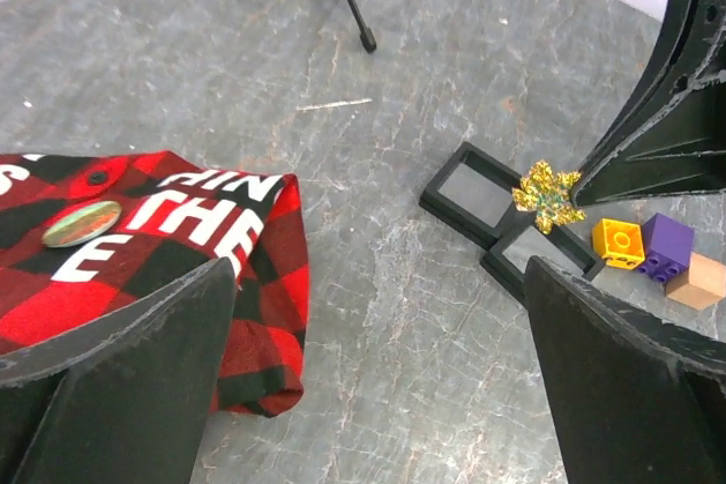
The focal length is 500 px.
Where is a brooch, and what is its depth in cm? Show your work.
Location: (548, 196)
Opposite edges: (536, 163), (561, 225)
Size in pixels = sqrt((561 - 536)^2 + (225 - 163)^2) = 67 px
Actual size ≈ 4.0 cm
Depth = focal length * actual size / size in pixels = 500 * 4.0 / 67 = 29.9 cm
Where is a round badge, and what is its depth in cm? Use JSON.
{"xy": [82, 222], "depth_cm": 28.5}
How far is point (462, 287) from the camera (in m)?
0.378
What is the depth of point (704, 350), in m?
0.081
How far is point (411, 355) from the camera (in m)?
0.345
